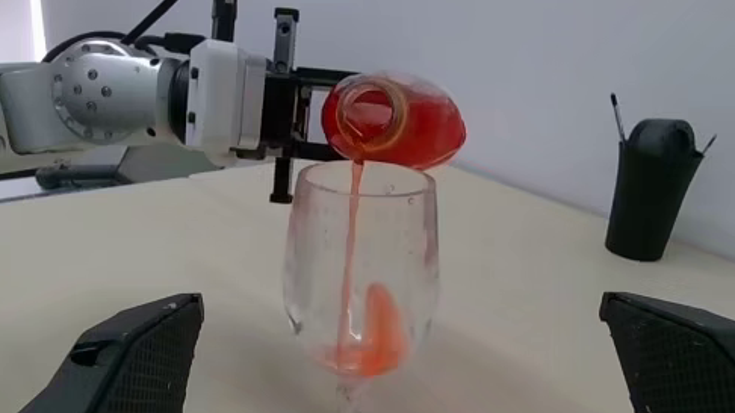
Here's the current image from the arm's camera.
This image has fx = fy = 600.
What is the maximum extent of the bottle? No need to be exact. Estimated 7 centimetres.
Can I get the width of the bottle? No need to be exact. It measures about 4 centimetres.
